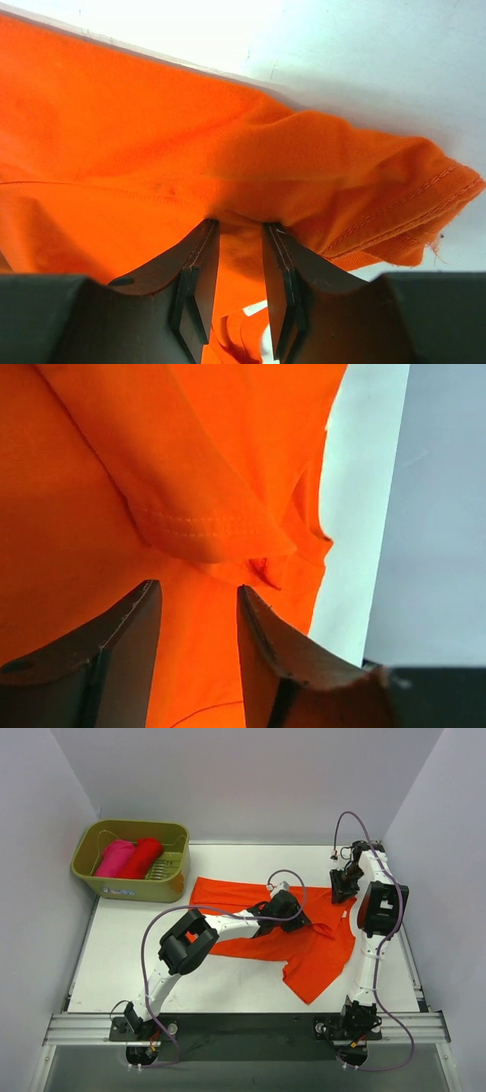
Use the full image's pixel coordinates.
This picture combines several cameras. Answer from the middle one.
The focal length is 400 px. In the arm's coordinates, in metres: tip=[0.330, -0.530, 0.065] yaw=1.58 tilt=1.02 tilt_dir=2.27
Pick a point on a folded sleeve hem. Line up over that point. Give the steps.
Folded sleeve hem: at (203, 526)
Spot straight below the gripper: (136, 570)
Error right in the image ≈ 0.012 m
Error up in the image ≈ 0.022 m
Image right, in the arm's axes = (cos(yaw), sin(yaw)) = (cos(1.58), sin(1.58)) = (-0.009, 1.000)
Image up, in the arm's axes = (-sin(yaw), cos(yaw)) = (-1.000, -0.009)
Move = error right × image right + error up × image up = 0.012 × (-0.009, 1.000) + 0.022 × (-1.000, -0.009) = (-0.022, 0.012) m
Goal = tip + move = (0.330, -0.530) + (-0.022, 0.012) = (0.308, -0.518) m
Length of the move = √((-0.022)² + 0.012²) = 0.025 m
Lined up before moving (within 0.02 m)? 0.025 ≥ 0.02, so no
